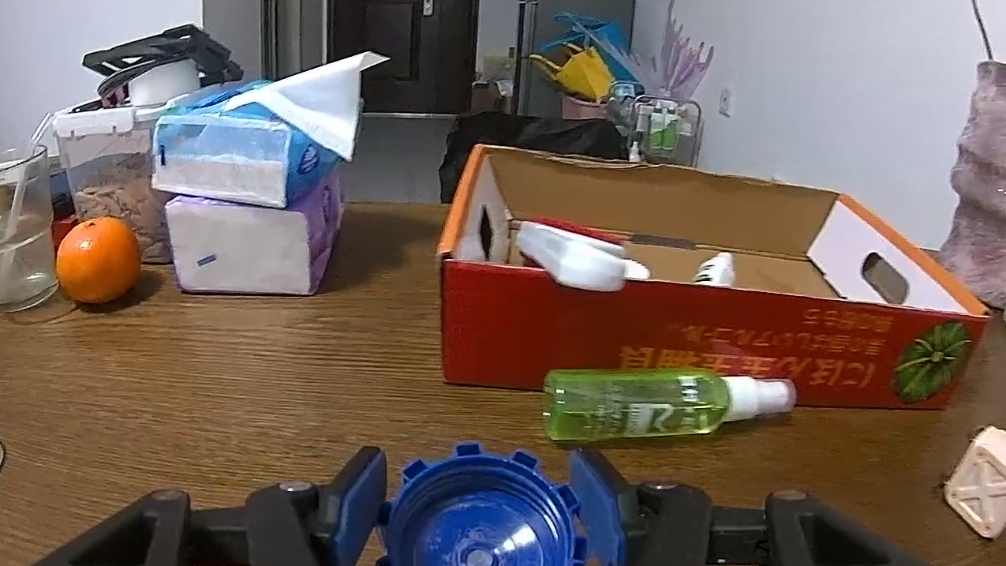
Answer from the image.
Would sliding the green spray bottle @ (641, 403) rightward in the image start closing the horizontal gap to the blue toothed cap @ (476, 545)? no
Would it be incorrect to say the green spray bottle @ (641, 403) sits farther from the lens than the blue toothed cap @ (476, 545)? no
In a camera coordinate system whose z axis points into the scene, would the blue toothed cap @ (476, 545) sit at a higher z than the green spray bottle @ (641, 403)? no
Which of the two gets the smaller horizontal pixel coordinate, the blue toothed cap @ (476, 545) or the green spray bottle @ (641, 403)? the blue toothed cap
